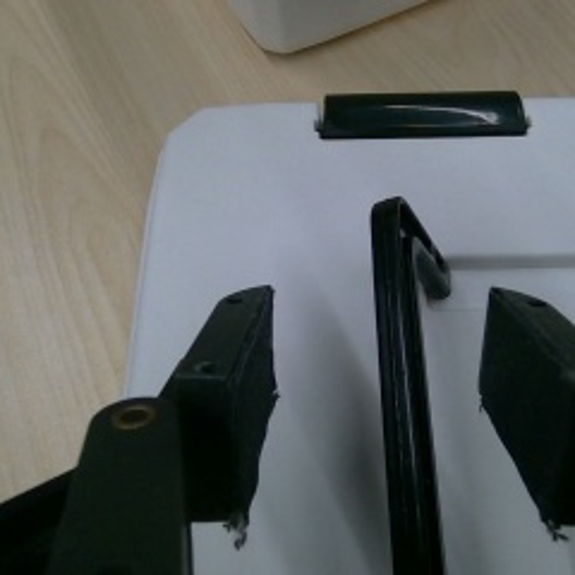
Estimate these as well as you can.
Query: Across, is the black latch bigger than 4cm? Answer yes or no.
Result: no
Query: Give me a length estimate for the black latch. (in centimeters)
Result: 6.7cm
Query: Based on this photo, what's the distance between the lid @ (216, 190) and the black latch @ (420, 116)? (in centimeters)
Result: 7.0cm
